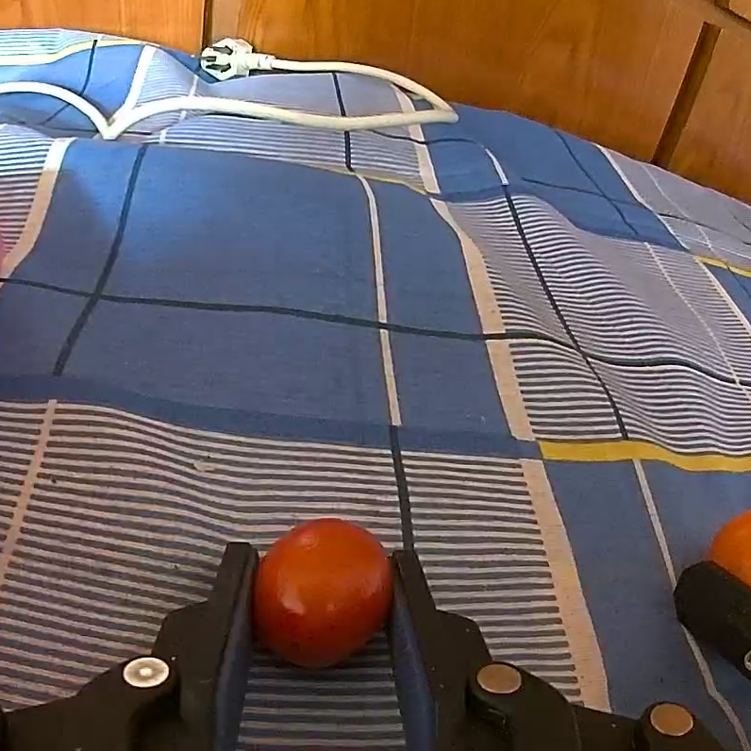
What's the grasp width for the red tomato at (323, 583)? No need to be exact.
~3 cm.
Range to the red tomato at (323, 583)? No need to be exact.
~10 cm.
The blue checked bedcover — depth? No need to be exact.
~19 cm.
